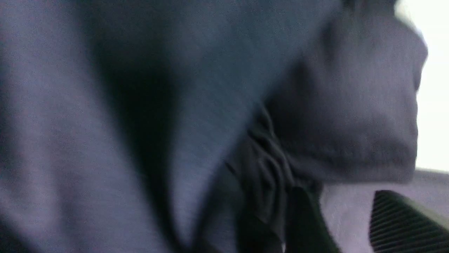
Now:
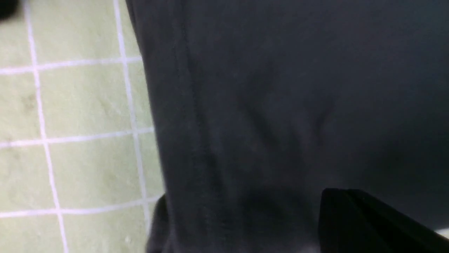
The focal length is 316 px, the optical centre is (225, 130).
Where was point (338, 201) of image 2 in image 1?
on the gripper
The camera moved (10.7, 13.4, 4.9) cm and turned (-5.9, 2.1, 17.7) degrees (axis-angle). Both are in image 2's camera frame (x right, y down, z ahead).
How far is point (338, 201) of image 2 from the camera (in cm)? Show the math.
Match in image 1: it moves with the camera, so can't triangulate
Depth ~ 10.3 cm
